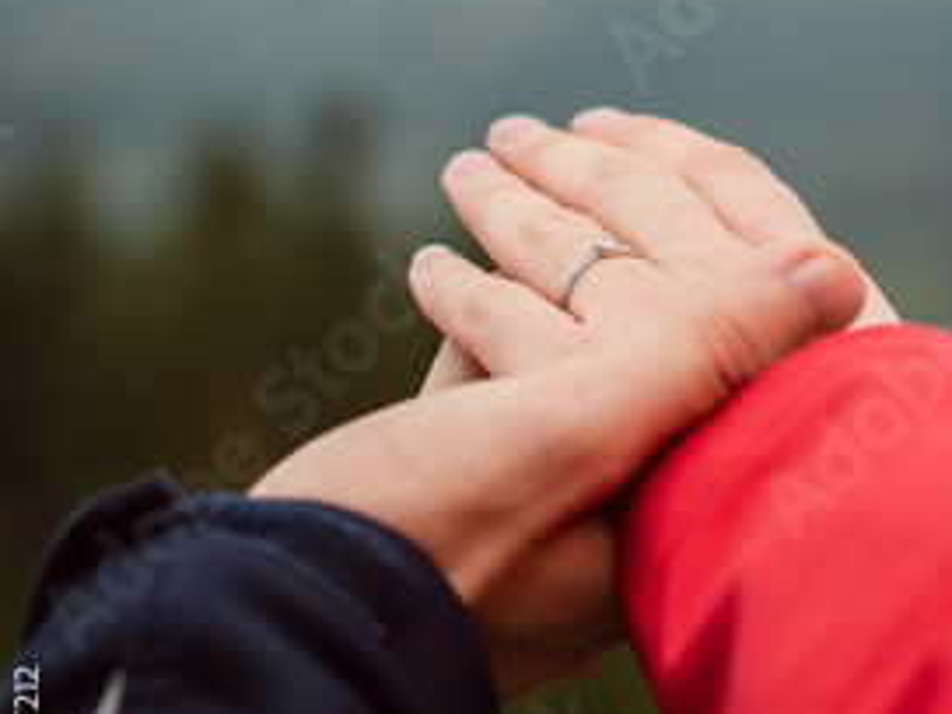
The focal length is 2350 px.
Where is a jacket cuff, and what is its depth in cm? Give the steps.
Pixel: (285, 533)
Edge pixels: (57, 533), (474, 624)
Size in pixels = √((474 - 57)² + (624 - 533)²) = 427 px
Physical size ≈ 12.5 cm
Depth = focal length · physical size / size in pixels = 2350 · 12.5 / 427 = 68.8 cm
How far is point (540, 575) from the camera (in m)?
0.774
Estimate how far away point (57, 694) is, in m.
0.656
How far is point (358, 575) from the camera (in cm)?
68.3
